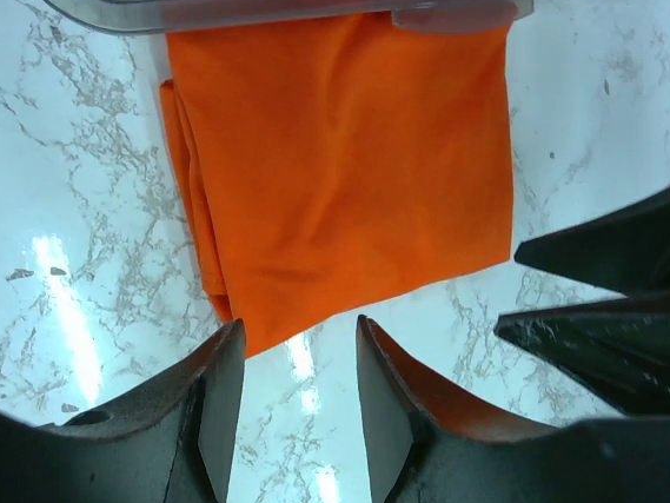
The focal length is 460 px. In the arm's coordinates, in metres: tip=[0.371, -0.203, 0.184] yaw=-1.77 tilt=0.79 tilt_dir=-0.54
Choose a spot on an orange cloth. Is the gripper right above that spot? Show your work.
Orange cloth: at (339, 144)
Where the gripper would land: (224, 271)
Error right in the image ~ 0.073 m
Error up in the image ~ 0.078 m
Image right, in the arm's axes = (cos(yaw), sin(yaw)) = (cos(-1.77), sin(-1.77)) = (-0.198, -0.980)
Image up, in the arm's axes = (-sin(yaw), cos(yaw)) = (0.980, -0.198)
Move = error right * image right + error up * image up = 0.073 * (-0.198, -0.980) + 0.078 * (0.980, -0.198) = (0.062, -0.087) m
Target = tip + move = (0.371, -0.203) + (0.062, -0.087) = (0.433, -0.290) m
Distance to move = sqrt(0.062**2 + (-0.087)**2) = 0.107 m
Lined up (within 0.02 m)? 0.107 >= 0.02, so no
